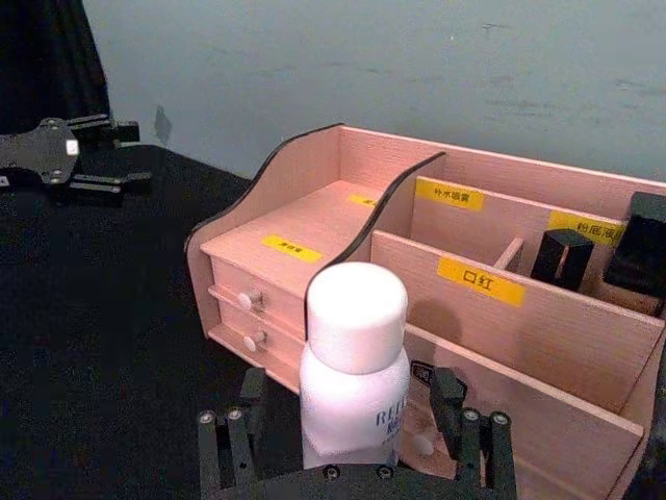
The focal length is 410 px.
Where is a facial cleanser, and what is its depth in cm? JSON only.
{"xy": [353, 385], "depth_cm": 14.3}
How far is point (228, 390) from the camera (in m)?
0.287
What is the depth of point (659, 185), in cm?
25.6
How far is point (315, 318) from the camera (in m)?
0.140
